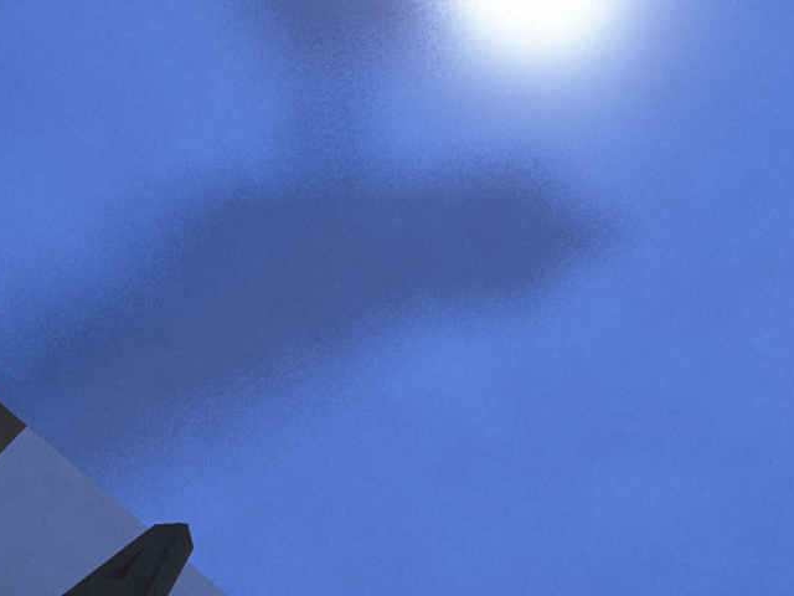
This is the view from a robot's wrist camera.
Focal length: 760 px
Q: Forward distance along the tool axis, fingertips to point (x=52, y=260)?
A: Approx. 17.8cm.
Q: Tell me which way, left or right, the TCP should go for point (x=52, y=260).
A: Left.
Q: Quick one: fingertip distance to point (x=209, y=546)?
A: Approx. 27.2cm.
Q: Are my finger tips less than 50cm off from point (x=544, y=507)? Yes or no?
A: Yes.
